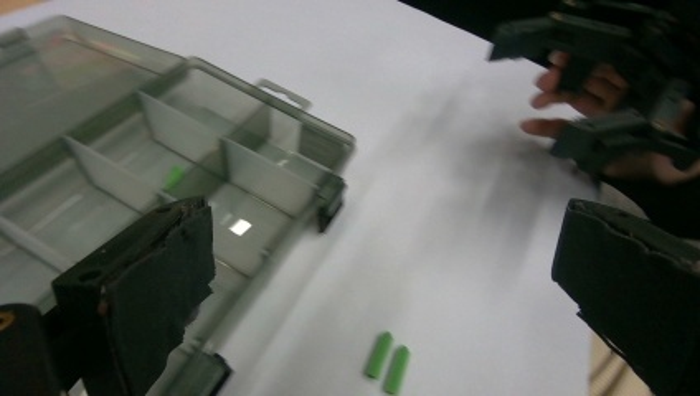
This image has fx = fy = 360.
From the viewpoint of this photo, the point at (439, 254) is 24 centimeters away.
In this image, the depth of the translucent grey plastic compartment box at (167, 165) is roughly 24 centimeters.
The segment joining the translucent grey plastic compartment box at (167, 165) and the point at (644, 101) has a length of 29 centimeters.
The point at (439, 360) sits 20 centimeters from the camera.
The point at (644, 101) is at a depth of 20 centimeters.
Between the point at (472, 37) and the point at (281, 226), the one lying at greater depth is the point at (472, 37).
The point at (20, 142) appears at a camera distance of 22 centimeters.
